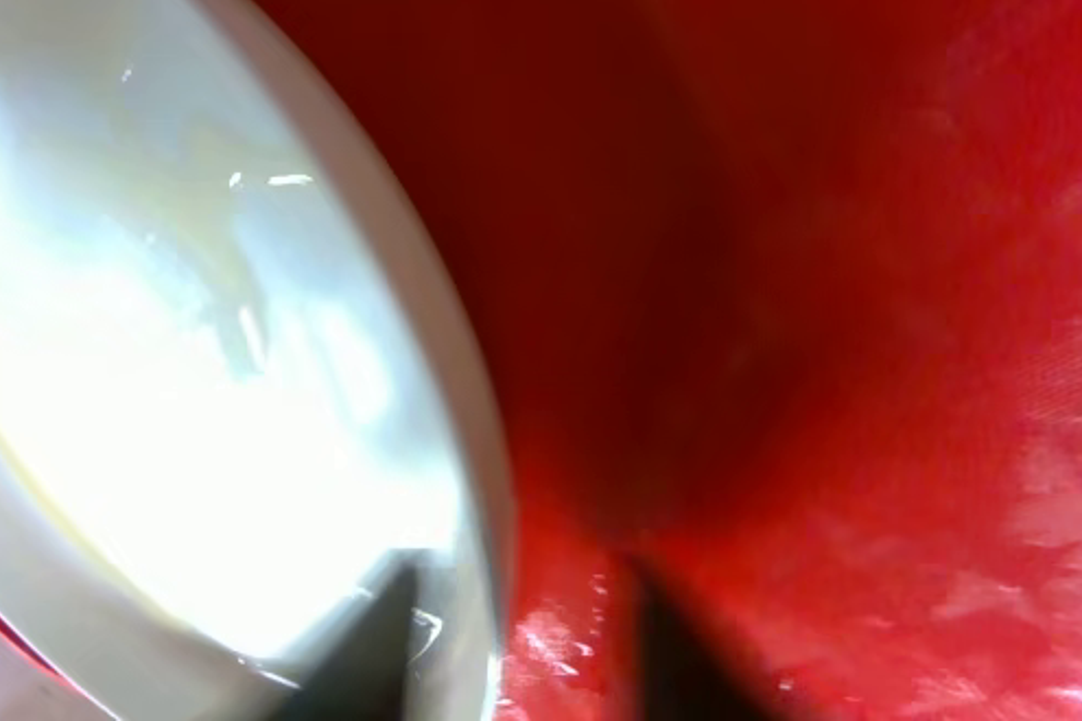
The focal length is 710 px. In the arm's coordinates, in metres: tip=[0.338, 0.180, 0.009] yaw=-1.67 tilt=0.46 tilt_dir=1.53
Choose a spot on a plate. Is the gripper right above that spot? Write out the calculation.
Plate: pixel (158, 328)
Where the gripper would land: (565, 515)
Error right in the image ≈ -0.070 m
Error up in the image ≈ 0.020 m
Image right, in the arm's axes = (cos(yaw), sin(yaw)) = (cos(-1.67), sin(-1.67)) = (-0.099, -0.995)
Image up, in the arm's axes = (-sin(yaw), cos(yaw)) = (0.995, -0.099)
Move = error right * image right + error up * image up = -0.070 * (-0.099, -0.995) + 0.020 * (0.995, -0.099) = (0.027, 0.068) m
Goal = tip + move = (0.338, 0.180) + (0.027, 0.068) = (0.365, 0.248) m
Length of the move = sqrt(0.027^2 + 0.068^2) = 0.073 m
Lined up (within 0.02 m)? 0.073 >= 0.02, so no
